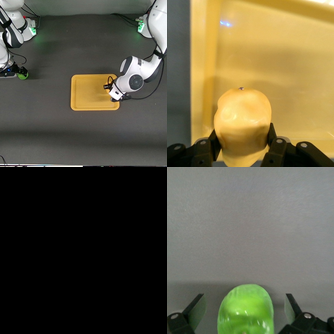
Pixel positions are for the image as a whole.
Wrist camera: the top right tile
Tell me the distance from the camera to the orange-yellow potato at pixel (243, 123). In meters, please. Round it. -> around 0.12 m
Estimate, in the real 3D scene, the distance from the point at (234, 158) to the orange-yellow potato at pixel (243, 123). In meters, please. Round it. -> around 0.04 m
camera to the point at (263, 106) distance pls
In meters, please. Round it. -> around 0.13 m
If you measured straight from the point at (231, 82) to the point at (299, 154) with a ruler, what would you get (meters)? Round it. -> around 0.13 m
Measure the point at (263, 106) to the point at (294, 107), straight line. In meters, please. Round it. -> around 0.12 m
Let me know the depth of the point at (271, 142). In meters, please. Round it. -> around 0.12 m
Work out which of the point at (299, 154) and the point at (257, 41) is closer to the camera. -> the point at (299, 154)
